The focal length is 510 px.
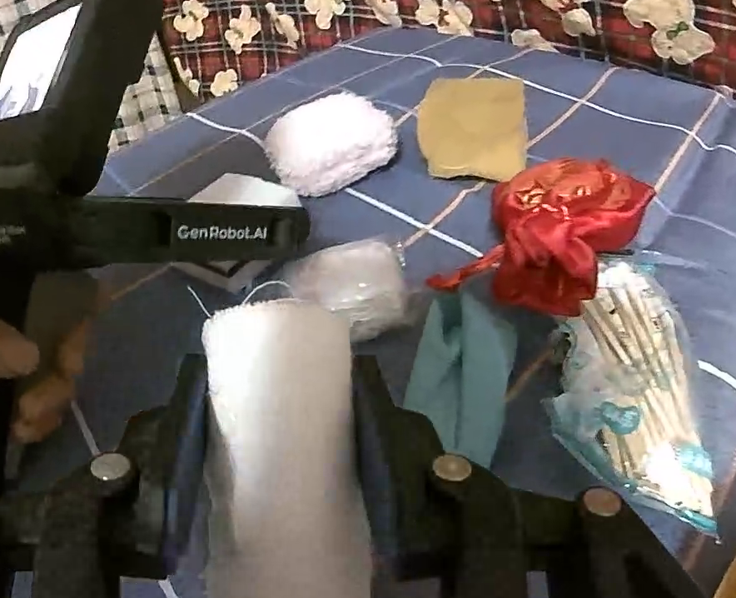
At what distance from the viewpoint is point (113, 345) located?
22.1 cm

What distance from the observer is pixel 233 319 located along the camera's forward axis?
0.108 meters

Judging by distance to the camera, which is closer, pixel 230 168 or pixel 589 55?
pixel 230 168

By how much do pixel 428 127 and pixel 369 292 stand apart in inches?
4.33

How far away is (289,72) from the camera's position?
449mm

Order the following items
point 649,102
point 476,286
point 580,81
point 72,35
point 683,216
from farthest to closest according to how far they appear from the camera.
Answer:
point 580,81 > point 649,102 > point 683,216 > point 476,286 > point 72,35

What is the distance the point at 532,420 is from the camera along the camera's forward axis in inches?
6.76

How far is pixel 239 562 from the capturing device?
3.64 inches

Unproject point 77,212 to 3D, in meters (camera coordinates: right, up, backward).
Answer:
(-0.081, 0.023, -0.125)

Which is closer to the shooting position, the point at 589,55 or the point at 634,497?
the point at 634,497

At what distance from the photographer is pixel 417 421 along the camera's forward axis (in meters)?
0.101

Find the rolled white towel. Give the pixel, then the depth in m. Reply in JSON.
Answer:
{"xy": [283, 464], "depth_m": 0.096}

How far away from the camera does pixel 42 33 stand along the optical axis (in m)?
0.139

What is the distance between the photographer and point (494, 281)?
0.170 meters

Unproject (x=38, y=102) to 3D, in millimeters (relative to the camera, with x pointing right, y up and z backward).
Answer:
(-100, 60, -125)

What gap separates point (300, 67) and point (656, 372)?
0.430 m

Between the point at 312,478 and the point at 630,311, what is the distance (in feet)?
0.410

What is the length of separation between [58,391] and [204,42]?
0.757 meters
